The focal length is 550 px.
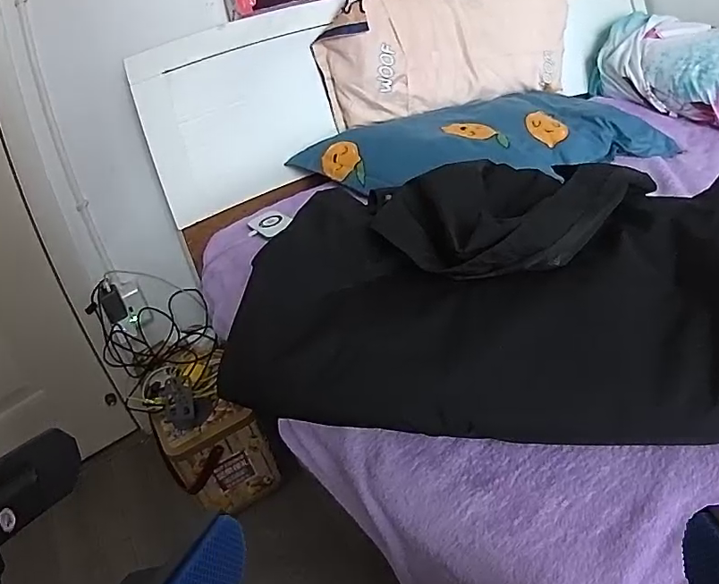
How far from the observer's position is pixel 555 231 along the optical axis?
50.5 centimetres

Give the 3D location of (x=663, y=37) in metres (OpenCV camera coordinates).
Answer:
(0.747, -0.704, 1.197)

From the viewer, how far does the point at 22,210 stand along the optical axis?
3.344 feet

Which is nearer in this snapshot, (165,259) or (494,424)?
(494,424)

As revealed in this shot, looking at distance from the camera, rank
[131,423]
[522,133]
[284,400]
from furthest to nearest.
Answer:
1. [131,423]
2. [522,133]
3. [284,400]

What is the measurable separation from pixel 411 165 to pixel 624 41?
32.77 inches

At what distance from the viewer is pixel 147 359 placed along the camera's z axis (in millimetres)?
1159

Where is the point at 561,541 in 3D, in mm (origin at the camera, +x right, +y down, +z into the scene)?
(158, 200, 394)

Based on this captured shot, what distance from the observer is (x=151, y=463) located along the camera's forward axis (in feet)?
3.998

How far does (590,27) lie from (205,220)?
1132 millimetres

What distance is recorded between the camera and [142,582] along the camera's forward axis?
8.4 cm

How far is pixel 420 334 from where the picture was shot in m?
0.503

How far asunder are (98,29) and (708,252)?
3.646ft

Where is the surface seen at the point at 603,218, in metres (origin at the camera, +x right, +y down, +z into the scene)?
(0.243, -0.080, 0.525)

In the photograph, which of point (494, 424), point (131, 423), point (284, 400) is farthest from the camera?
point (131, 423)

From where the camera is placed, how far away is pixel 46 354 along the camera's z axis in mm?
1160

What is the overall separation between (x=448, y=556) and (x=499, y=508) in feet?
0.206

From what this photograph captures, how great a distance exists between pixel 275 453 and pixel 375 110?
72.3 centimetres

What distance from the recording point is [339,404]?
0.500 meters

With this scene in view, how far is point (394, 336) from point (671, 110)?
42.05 inches

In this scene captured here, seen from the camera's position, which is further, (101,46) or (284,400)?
(101,46)

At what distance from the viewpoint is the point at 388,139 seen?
0.983 meters
